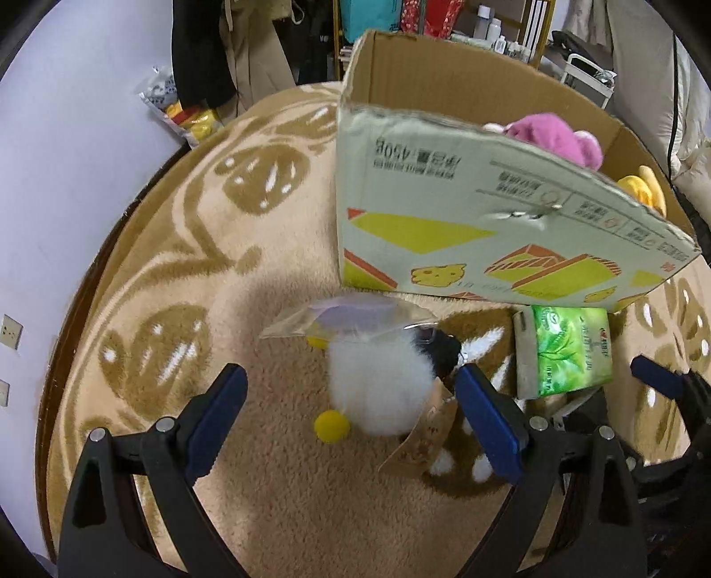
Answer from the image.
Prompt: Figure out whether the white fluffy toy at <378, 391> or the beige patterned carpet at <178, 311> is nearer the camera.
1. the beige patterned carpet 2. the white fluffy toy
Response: 2

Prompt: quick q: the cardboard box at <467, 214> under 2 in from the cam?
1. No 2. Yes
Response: 1

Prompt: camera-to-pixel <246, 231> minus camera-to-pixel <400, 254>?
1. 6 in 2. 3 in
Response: 2

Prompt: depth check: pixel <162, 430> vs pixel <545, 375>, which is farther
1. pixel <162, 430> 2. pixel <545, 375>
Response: 2

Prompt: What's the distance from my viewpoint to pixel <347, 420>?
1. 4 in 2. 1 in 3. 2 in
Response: 1

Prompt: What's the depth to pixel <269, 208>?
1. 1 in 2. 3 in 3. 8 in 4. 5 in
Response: 3

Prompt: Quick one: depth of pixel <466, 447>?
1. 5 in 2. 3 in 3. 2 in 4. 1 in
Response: 1

